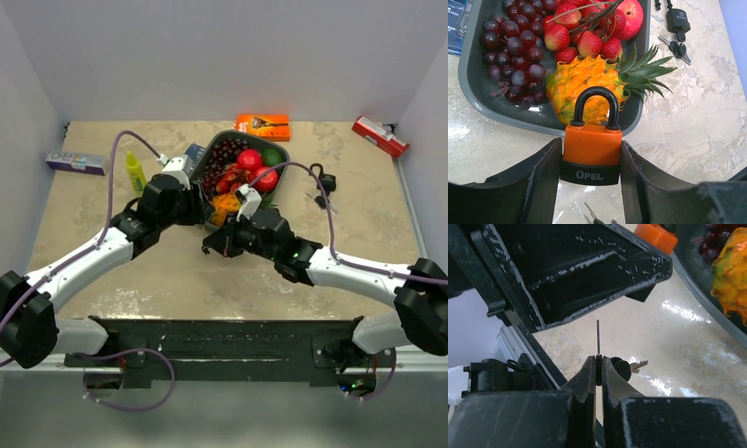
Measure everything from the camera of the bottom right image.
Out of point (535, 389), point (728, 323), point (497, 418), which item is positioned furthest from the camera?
point (535, 389)

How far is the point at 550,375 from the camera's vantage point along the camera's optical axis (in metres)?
0.434

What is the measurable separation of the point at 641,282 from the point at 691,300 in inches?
7.53

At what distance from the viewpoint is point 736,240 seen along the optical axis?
0.516 ft

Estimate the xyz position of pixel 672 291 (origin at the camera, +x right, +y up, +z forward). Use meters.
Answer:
(0.109, 0.072, 0.282)

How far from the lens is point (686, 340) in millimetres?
257

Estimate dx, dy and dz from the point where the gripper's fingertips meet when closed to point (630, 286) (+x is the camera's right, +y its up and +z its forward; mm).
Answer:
(18, 48, -45)

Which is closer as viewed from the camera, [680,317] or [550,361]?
[680,317]

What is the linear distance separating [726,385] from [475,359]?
0.731 m

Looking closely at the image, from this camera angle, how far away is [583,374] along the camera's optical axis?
0.339ft

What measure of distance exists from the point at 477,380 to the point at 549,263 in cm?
33.9

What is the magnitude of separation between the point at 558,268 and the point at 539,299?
1.8 cm

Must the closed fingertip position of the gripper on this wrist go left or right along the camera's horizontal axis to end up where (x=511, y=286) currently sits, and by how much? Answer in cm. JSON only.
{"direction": "left", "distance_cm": 3.8}

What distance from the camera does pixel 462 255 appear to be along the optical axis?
77 mm

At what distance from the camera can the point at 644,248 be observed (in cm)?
9.4

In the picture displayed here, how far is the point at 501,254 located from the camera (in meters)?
0.071

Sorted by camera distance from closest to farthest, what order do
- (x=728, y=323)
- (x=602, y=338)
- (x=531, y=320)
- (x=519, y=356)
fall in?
(x=531, y=320) < (x=728, y=323) < (x=602, y=338) < (x=519, y=356)

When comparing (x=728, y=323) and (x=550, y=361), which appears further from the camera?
(x=550, y=361)

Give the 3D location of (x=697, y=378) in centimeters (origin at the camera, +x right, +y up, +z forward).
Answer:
(12.7, -5.2, 24.0)

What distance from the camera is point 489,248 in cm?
6.9

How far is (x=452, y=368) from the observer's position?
0.325 m

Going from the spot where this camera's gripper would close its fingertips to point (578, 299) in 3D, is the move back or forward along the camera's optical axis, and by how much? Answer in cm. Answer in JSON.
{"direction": "back", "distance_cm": 4.6}

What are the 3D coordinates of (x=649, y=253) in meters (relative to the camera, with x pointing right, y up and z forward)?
(0.025, 0.045, 0.096)

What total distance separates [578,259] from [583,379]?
61 mm

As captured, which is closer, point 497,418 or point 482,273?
point 497,418

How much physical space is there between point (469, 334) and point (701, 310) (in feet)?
2.151

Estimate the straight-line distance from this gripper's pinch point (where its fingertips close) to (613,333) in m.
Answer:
0.193
